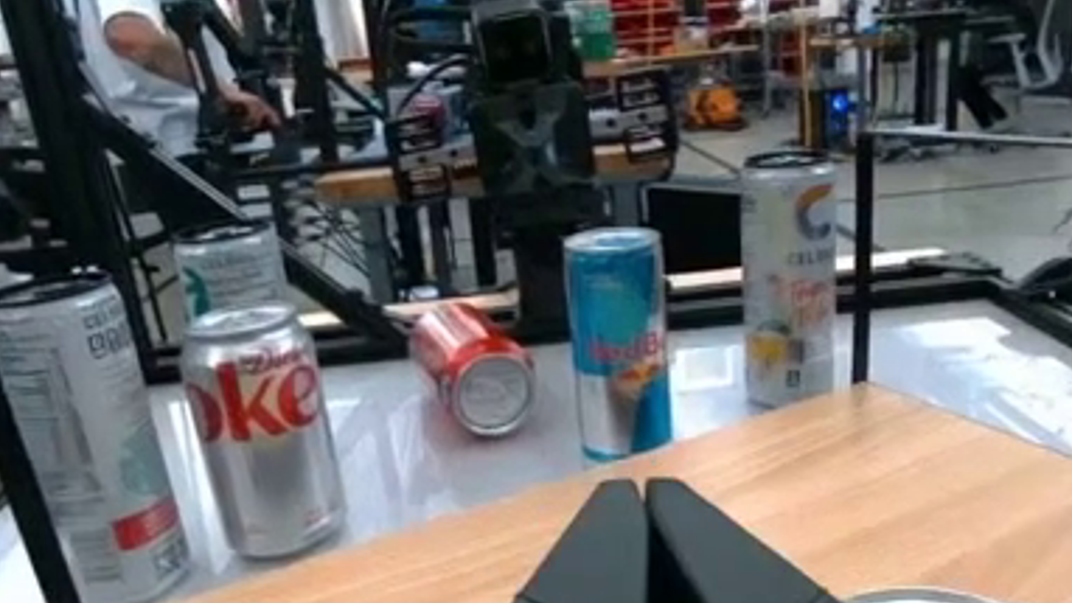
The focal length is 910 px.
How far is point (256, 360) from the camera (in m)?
0.435
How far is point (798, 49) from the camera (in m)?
4.293
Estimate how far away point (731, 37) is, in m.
4.429
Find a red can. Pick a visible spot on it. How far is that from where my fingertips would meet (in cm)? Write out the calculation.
Where the fingertips would meet: pixel (649, 537), depth ~ 10.9 cm
Red can: pixel (478, 366), depth ~ 56.5 cm
Forward = object depth - fingertip depth = 56.5 - 10.9 = 45.6 cm
Right of the fingertips ~ -6.2 cm
Down from the fingertips ~ -2.9 cm
Distance = sqrt(forward**2 + right**2 + down**2) = sqrt(45.6**2 + (-6.2)**2 + (-2.9)**2) = 46.1 cm
